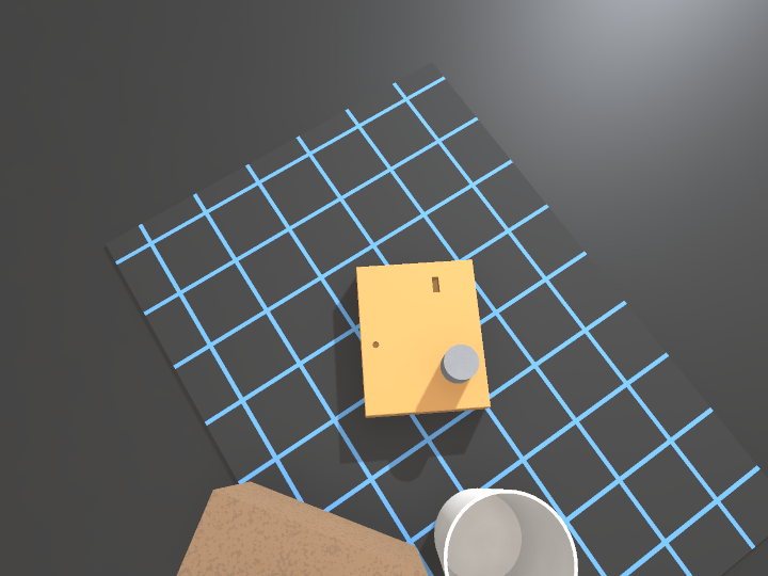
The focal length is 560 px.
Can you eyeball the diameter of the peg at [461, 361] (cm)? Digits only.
2
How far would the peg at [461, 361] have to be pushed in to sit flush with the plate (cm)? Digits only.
2
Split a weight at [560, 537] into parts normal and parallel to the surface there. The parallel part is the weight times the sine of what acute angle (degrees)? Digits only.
87
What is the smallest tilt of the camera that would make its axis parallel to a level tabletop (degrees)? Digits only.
73
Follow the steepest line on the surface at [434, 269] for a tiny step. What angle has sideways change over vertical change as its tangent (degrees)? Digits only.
90
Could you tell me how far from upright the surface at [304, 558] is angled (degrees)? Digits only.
90
